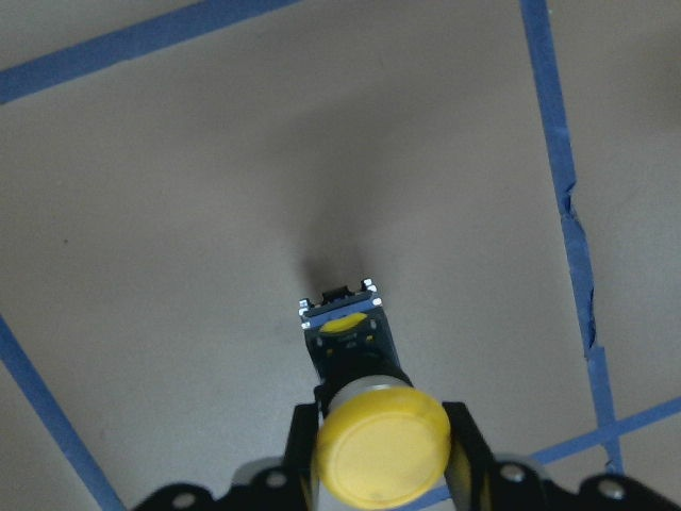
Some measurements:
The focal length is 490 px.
Query: At what distance from the camera does the yellow button at <381, 445> appear in mm?
Result: Depth: 136 mm.
Query: camera to the spot at <71, 137> distance pls
Give it in mm.
Result: The depth is 181 mm.
Query: Distance of the spot at <430, 259> from the lens in mm?
Result: Somewhere near 212 mm.
Query: I'd like the distance from the camera to the spot at <421, 155>. Give it in mm.
Result: That's 198 mm.
Query: What's the length of the vector from the spot at <71, 137> to the yellow button at <381, 445> in mm?
Result: I'd say 153 mm.
Query: Camera-wise, the spot at <160, 141> or the spot at <177, 389>, which is closer?
Result: Going with the spot at <160, 141>.
Query: distance camera the spot at <447, 109>
Give it in mm.
Result: Close to 193 mm.
